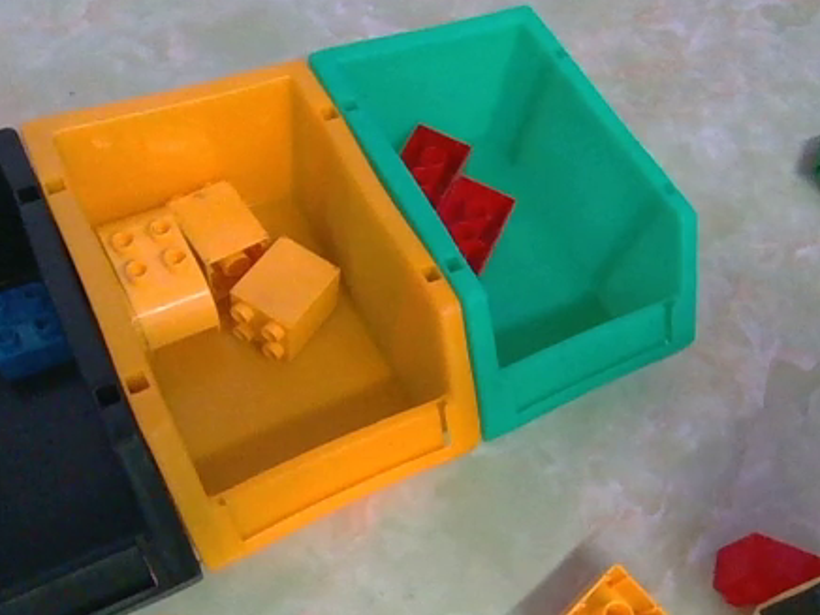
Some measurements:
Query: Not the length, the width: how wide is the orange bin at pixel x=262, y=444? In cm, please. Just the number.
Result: 11.9
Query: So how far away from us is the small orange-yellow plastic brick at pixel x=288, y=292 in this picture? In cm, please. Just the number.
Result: 32.1
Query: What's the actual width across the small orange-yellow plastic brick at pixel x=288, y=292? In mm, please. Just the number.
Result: 49
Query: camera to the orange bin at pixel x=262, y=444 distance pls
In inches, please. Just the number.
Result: 12.6
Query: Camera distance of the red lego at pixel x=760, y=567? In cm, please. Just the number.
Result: 31.5
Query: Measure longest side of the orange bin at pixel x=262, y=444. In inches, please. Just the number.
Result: 7.1
